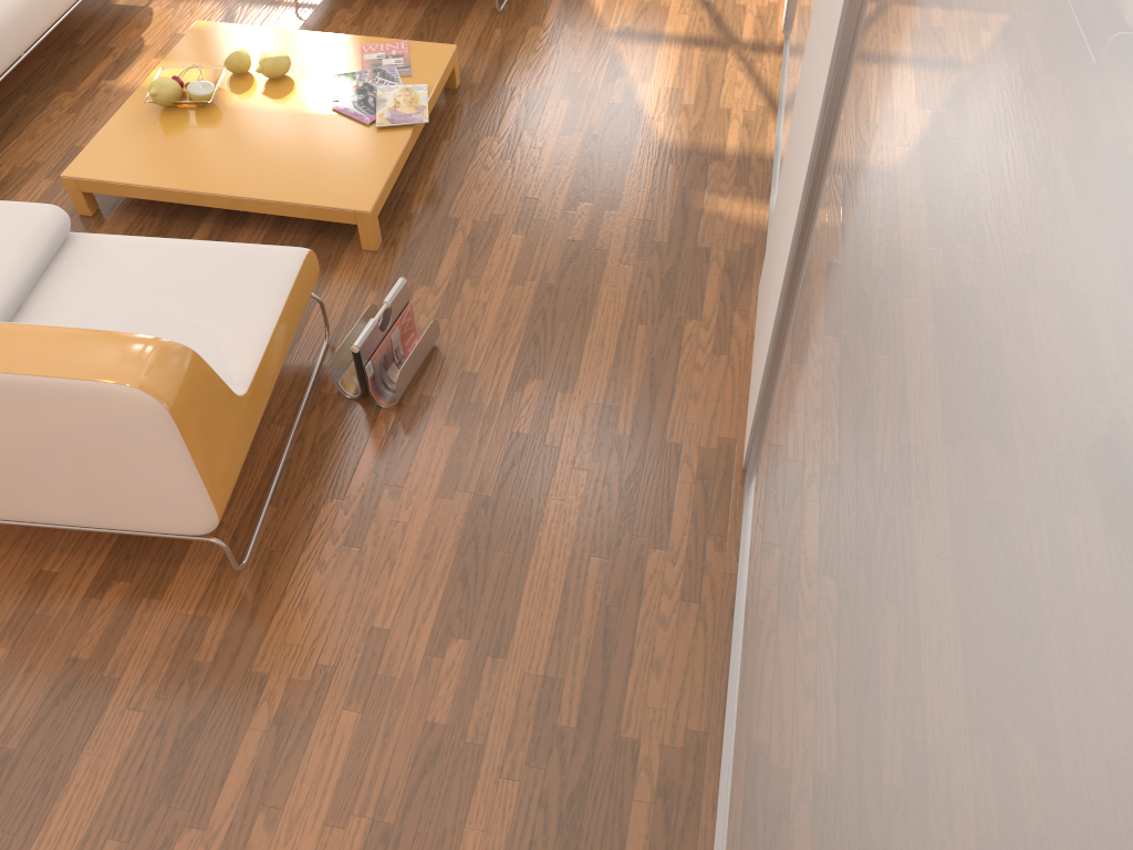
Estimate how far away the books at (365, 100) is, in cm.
329.4
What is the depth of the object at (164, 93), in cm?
324.4
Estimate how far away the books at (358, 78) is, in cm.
336.6
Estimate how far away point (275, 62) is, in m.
3.324
